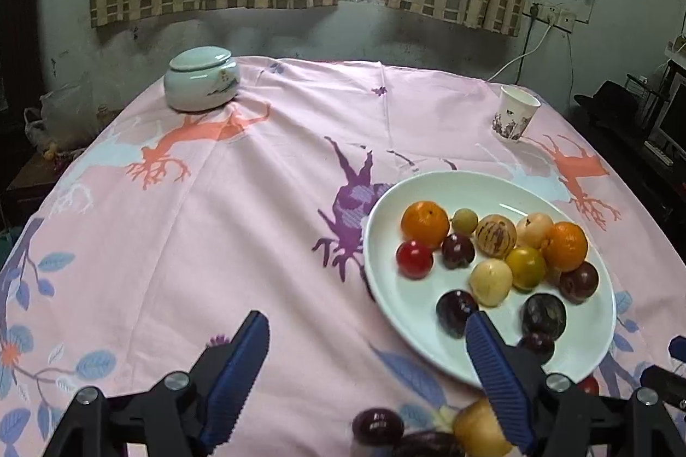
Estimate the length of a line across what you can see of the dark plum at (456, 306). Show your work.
Actual size ≈ 3.4 cm
Edge pixels: (443, 330), (465, 291)
Size in pixels = √((465 - 443)² + (330 - 291)²) = 45 px
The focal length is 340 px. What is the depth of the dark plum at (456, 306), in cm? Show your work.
Distance from the camera = focal length × actual size / size in pixels = 340 × 3.4 / 45 = 25.7 cm
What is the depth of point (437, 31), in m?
1.027
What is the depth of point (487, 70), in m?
1.123
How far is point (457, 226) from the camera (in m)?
0.322
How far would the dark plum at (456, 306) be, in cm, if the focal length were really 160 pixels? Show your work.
Distance from the camera = focal length × actual size / size in pixels = 160 × 3.4 / 45 = 12.1 cm
